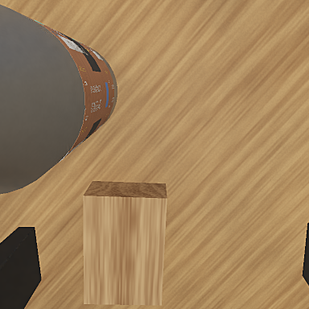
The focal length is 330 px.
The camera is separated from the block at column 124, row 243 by 17 centimeters.
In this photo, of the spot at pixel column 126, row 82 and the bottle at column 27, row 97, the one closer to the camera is the bottle at column 27, row 97.
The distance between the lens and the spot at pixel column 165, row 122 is 18 centimeters.
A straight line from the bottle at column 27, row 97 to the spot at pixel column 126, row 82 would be 11 centimeters long.
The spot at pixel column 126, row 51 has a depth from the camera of 18 centimeters.
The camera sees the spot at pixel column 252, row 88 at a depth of 18 centimeters.
